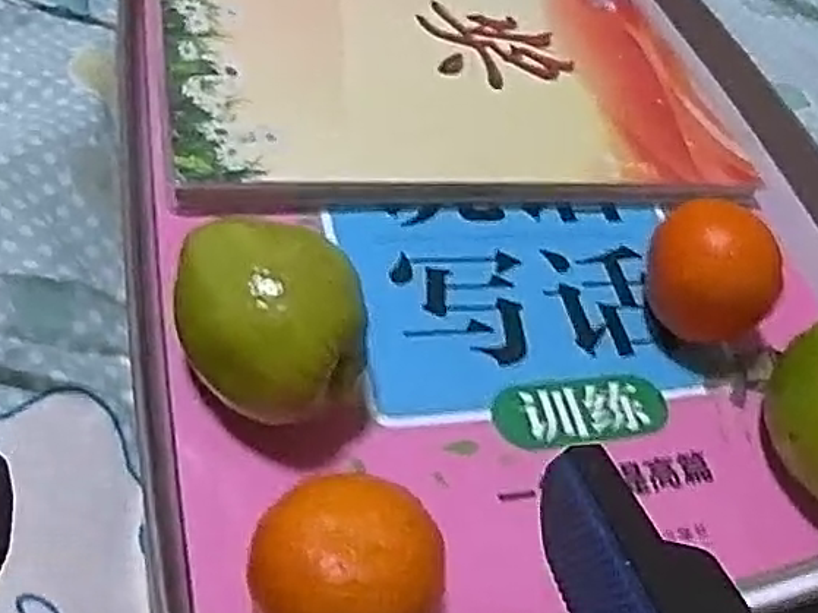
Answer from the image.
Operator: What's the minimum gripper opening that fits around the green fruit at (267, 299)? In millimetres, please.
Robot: about 41 mm
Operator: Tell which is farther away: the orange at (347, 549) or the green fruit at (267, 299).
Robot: the green fruit
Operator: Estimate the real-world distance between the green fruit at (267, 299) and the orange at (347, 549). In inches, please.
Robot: about 2.2 in
